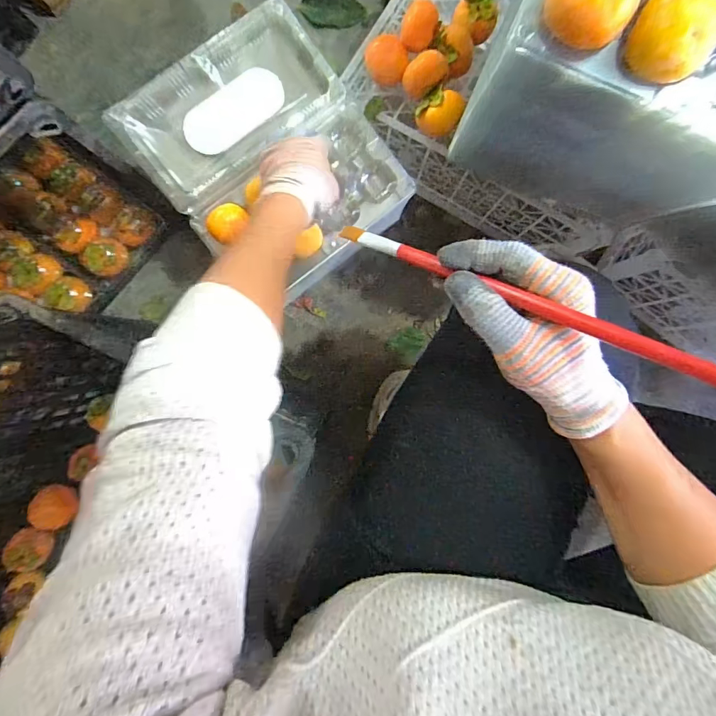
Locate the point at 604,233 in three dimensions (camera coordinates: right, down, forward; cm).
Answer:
(34.0, -17.6, 56.3)

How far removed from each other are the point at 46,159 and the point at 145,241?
0.208m

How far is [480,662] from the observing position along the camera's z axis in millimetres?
234

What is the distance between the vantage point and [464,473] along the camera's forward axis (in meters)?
0.520

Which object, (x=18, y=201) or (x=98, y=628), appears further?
(x=18, y=201)

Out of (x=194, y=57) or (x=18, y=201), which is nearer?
(x=194, y=57)

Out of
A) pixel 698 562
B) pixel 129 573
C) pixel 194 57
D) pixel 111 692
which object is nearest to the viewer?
pixel 111 692

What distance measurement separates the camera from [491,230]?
2.368 ft

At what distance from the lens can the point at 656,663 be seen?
232mm

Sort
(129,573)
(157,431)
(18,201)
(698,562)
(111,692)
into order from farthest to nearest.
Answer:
(18,201)
(698,562)
(157,431)
(129,573)
(111,692)

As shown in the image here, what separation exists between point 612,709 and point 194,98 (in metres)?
0.666

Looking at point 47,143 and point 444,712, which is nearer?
point 444,712

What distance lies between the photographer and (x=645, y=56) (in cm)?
25.1

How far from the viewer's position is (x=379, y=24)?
580 mm

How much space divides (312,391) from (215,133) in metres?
0.422

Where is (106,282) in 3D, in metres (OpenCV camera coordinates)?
(-0.392, -0.129, 0.704)

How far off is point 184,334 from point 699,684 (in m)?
0.327

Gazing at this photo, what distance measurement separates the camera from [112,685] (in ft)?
0.569

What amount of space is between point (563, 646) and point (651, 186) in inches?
17.34

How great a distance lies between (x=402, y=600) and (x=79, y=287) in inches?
26.21

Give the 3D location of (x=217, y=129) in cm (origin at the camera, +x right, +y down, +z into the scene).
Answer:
(-18.2, -30.4, 54.7)

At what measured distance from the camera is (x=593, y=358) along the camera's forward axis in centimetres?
25.5

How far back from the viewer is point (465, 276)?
25.9 cm
